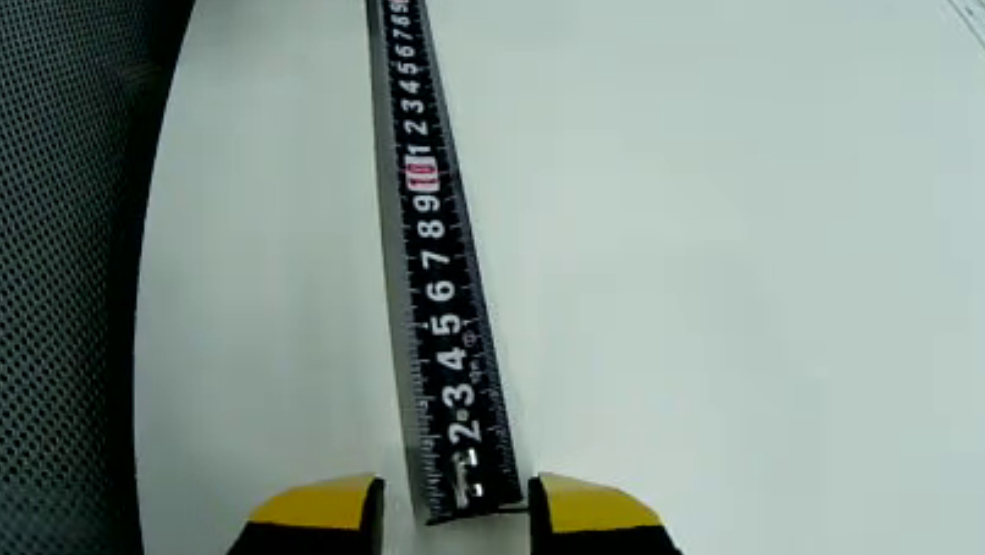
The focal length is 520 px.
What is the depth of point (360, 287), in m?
0.161
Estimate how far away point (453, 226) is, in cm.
15.8
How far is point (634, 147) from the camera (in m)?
0.181
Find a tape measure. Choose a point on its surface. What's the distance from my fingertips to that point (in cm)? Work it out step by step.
Where the fingertips would meet: pixel (454, 473), depth ≈ 12.5 cm
Tape measure: pixel (455, 407), depth ≈ 13.1 cm
Forward = object depth - fingertip depth = 13.1 - 12.5 = 0.6 cm
Right of the fingertips ≈ 0.0 cm
Down from the fingertips ≈ -1.7 cm
Straight-line distance = √(forward² + right² + down²) = √(0.6² + 0.0² + (-1.7)²) = 1.8 cm
